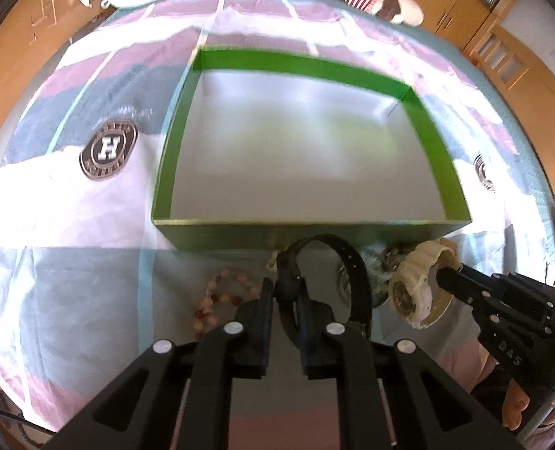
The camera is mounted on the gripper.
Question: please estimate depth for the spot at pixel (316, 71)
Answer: Its depth is about 234mm.

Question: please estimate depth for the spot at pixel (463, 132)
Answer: Its depth is about 322mm.

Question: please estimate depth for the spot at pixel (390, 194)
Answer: Its depth is about 250mm.

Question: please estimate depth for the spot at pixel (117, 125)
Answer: Its depth is about 216mm.

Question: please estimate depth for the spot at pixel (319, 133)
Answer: Its depth is about 261mm.

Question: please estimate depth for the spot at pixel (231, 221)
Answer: Its depth is about 138mm.

